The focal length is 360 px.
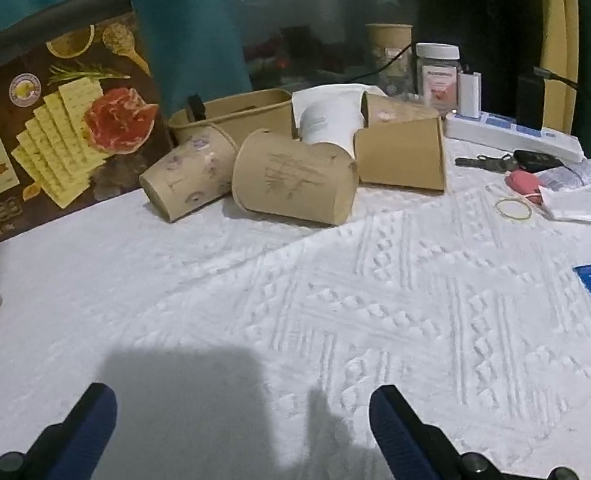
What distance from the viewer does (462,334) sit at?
187 mm

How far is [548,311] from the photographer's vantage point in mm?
189

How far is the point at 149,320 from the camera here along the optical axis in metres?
0.222

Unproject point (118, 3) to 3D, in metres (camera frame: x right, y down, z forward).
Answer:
(-0.177, -0.270, 0.300)

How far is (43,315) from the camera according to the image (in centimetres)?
23.5

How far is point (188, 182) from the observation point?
306 mm

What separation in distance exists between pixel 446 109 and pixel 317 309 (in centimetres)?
39.7

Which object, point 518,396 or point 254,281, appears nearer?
point 518,396

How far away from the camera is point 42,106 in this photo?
0.315 metres

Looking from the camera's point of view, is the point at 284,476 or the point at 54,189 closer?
the point at 284,476

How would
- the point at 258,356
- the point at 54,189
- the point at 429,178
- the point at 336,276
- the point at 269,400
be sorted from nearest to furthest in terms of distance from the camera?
1. the point at 269,400
2. the point at 258,356
3. the point at 336,276
4. the point at 429,178
5. the point at 54,189

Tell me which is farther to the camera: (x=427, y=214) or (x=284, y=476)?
(x=427, y=214)

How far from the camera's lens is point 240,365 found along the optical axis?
0.187 meters

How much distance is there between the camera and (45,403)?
0.546 feet

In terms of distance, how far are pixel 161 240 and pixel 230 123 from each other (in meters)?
0.192

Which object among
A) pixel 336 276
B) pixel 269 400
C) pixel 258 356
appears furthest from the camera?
pixel 336 276

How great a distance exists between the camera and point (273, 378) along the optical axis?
17.8cm

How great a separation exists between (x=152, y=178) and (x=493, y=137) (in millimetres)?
390

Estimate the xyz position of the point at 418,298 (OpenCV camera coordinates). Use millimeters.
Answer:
(77, 34, 215)

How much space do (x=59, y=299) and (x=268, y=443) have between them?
8.52 inches

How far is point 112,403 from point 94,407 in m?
0.012

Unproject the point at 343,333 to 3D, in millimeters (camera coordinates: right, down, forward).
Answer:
(28, 52, 199)

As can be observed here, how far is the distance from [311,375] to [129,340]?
0.393 feet
